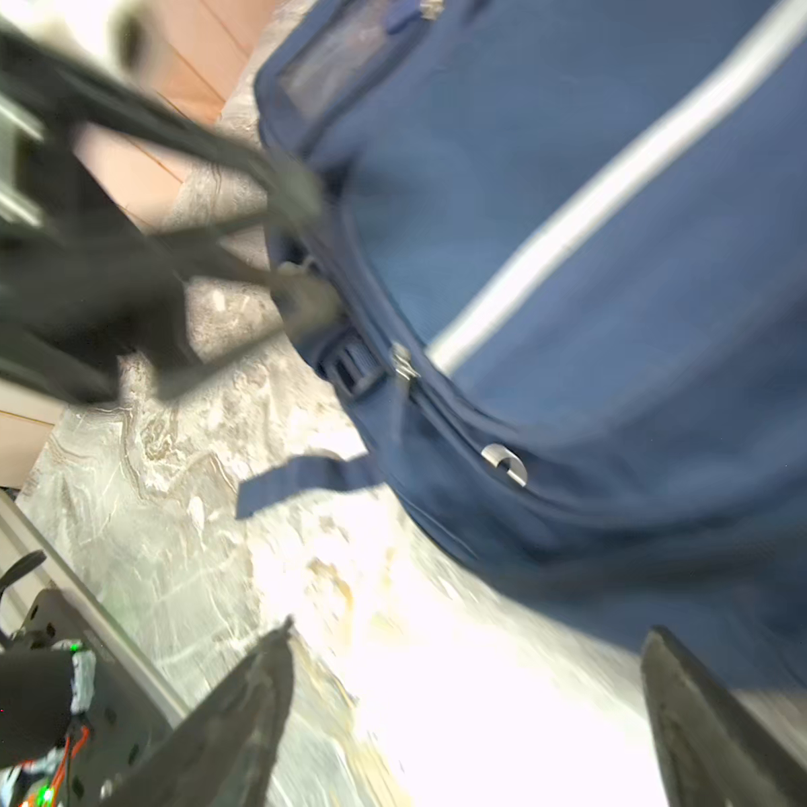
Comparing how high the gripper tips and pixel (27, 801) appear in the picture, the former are higher.
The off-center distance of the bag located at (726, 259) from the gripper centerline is 7 centimeters to the right.
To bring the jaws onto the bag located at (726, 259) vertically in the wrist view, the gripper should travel 6 centimeters up.
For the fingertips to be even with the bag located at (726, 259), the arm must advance 6 centimeters.
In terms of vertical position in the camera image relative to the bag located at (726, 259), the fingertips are further down.
